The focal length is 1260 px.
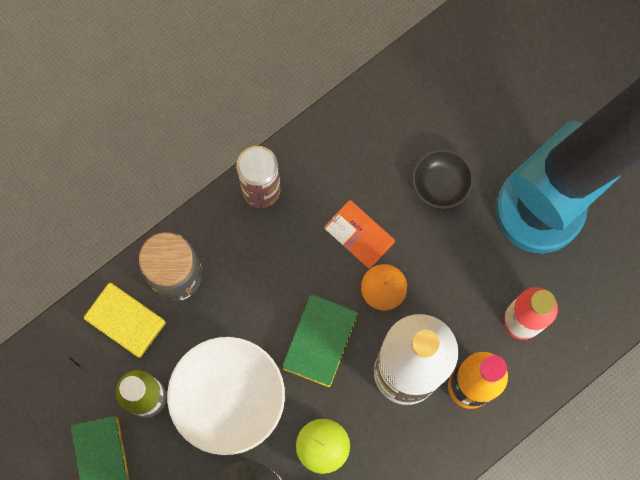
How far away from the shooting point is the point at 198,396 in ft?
5.53

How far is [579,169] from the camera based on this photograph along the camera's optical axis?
4.588 feet

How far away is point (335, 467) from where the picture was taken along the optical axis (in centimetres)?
162.6

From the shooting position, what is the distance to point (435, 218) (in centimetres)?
174.2

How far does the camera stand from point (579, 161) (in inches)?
54.41

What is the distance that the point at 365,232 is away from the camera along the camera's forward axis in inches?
68.39

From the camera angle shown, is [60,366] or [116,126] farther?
[116,126]

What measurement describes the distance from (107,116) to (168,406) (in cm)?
104.3

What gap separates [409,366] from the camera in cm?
143.4

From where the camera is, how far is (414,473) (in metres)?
1.67

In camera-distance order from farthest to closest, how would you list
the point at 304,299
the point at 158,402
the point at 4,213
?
the point at 4,213 → the point at 304,299 → the point at 158,402

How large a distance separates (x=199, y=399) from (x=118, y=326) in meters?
0.15

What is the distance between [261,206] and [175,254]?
0.17 metres

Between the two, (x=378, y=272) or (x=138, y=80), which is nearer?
(x=378, y=272)

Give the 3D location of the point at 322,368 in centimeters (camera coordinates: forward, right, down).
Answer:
(167.2, 0.3, 17.1)

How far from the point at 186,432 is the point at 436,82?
0.60 meters

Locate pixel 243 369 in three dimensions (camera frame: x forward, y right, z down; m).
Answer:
(1.692, -0.103, 0.174)
